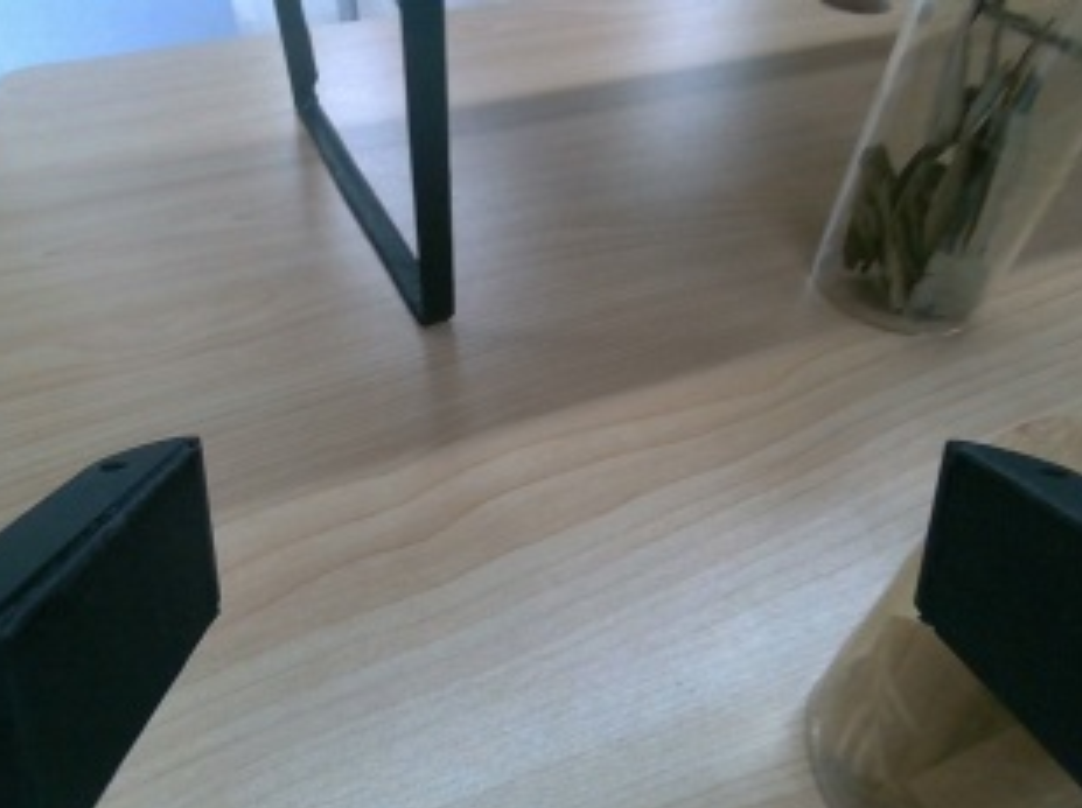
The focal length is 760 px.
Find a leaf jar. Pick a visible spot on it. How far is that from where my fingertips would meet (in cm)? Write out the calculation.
Where the fingertips would meet: pixel (565, 470), depth: about 11.4 cm
Leaf jar: pixel (1010, 75), depth: about 22.0 cm
Forward = object depth - fingertip depth = 22.0 - 11.4 = 10.6 cm
Right of the fingertips: about 13.9 cm
Down from the fingertips: about -10.8 cm
Total distance = sqrt(forward^2 + right^2 + down^2) = sqrt(10.6^2 + 13.9^2 + (-10.8)^2) = 20.5 cm
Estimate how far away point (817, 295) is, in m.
0.298
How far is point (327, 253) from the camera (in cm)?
31.0
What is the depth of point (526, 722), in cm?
18.4
